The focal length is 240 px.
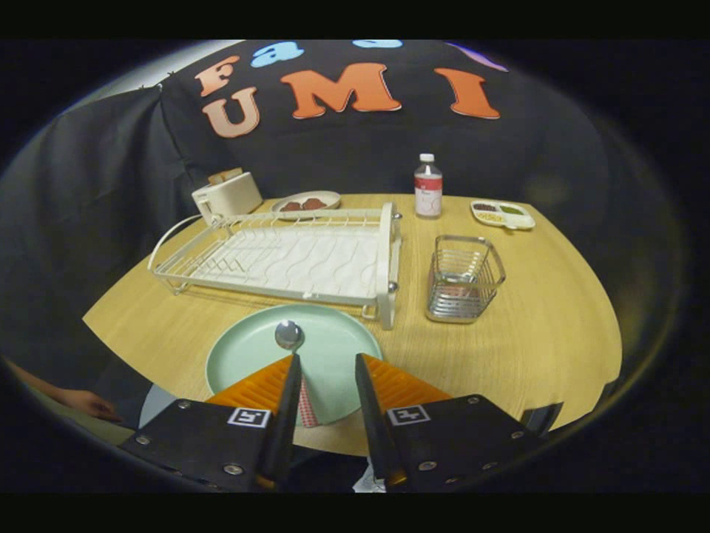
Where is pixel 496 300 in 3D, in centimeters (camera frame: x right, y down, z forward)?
(22.5, 5.6, 33.1)

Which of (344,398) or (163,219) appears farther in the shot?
(163,219)

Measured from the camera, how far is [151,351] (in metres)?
0.277

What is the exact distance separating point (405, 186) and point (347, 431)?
701 millimetres

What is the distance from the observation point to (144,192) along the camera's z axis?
0.717m

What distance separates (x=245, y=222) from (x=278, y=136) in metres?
0.351

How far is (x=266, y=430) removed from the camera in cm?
6.0

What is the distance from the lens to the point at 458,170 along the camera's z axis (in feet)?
2.018

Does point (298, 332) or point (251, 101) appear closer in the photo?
point (298, 332)

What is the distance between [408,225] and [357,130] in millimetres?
366

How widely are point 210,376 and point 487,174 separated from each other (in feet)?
2.666

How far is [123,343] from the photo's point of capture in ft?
0.939

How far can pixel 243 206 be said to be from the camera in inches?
25.42

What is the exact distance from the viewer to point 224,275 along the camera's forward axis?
0.436 meters

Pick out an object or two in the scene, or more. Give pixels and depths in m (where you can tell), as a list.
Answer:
- wooden table (549, 340)
- round shiny bowl (288, 334): 0.256 m

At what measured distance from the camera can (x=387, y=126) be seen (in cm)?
57.5

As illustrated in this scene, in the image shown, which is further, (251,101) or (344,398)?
(251,101)

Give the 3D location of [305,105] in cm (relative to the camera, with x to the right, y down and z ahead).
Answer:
(-12.1, -55.5, 56.1)
